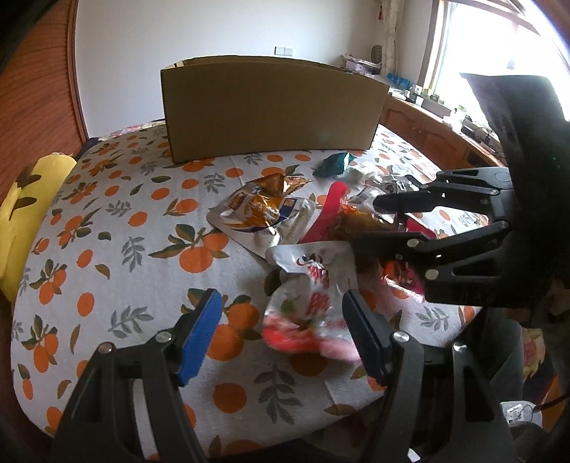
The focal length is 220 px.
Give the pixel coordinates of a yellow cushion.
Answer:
(32, 210)

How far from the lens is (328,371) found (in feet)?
0.37

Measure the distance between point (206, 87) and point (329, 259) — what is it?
0.688 ft

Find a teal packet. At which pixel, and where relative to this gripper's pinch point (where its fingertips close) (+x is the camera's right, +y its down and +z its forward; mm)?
(335, 164), offset (62, -122, 118)

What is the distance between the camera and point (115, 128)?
4.447 ft

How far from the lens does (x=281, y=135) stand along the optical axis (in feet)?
0.86

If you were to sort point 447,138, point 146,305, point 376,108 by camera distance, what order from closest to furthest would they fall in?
1. point 146,305
2. point 376,108
3. point 447,138

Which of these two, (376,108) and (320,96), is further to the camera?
(376,108)

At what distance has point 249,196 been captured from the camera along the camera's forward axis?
0.616ft

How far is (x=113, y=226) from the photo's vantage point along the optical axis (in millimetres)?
164

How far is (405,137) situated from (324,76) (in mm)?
1481

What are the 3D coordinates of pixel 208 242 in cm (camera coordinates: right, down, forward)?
(-6.0, 0.4, 16.8)

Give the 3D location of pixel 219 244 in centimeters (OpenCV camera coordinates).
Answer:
(-5.1, 0.6, 16.8)

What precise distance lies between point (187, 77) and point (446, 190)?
0.26 metres

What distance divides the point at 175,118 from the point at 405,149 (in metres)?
0.42

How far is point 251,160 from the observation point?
25.8 cm

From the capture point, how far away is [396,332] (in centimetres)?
7.4

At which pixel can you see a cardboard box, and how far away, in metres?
[274,107], 0.227 metres

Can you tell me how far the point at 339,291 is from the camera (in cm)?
14.3

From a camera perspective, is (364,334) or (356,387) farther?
(356,387)
